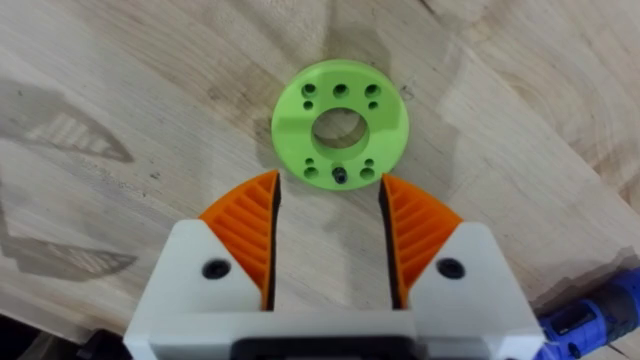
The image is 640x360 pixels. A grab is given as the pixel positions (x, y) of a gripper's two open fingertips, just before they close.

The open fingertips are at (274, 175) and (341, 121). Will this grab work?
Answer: Yes

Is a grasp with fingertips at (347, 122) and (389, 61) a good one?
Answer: Yes

